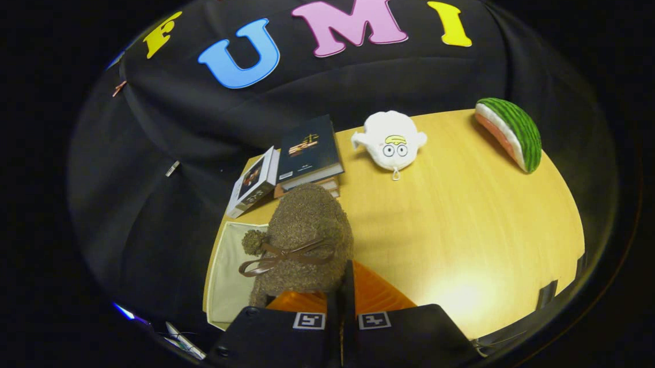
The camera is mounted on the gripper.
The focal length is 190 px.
How distant is the table near (465, 220) from the white box near (229, 272)? Use centimeters. Answer: 49.8cm
How distant is the point at (435, 109) from the point at (257, 143)? Use centimeters. Answer: 80.8cm
How distant is the point at (442, 224) from the point at (433, 195)? Use centimeters. Answer: 8.6cm
How distant is the point at (442, 194) from the point at (375, 300)? Use centimeters. Answer: 39.0cm
For my depth test, please say which of the table near (465, 220) and the point at (388, 188) is the farther object. Answer: the point at (388, 188)
